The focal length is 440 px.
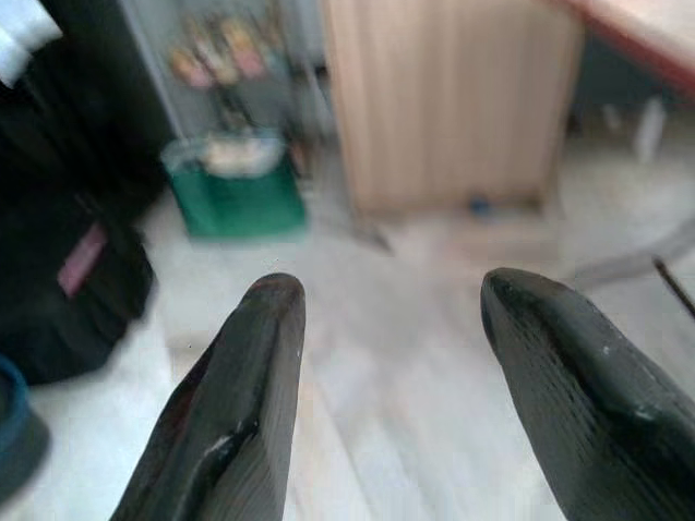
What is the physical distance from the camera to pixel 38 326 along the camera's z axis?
2.967 feet

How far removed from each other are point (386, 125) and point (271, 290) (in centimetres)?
108.9

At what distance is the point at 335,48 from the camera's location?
981 millimetres

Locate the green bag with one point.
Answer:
[238,183]

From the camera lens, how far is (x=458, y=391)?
925 millimetres

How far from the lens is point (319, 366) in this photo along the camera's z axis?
39.86 inches

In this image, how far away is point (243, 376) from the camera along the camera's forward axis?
0.06 m

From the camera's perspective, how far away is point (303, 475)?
856 mm

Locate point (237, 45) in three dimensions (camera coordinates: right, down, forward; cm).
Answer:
(-32.5, -63.4, 128.2)

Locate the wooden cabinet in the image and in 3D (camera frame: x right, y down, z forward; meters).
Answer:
(446,98), at (0.240, -0.393, 1.059)

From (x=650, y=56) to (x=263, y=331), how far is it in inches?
16.71

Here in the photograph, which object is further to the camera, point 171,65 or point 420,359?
point 171,65

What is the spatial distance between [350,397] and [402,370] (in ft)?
0.42

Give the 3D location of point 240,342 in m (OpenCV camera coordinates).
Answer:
(-0.017, 0.013, 0.071)

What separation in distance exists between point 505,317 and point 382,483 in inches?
33.25

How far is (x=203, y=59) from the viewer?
129.4 centimetres

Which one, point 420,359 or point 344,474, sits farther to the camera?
point 420,359

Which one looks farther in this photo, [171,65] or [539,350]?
[171,65]

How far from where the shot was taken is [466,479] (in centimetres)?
81.6
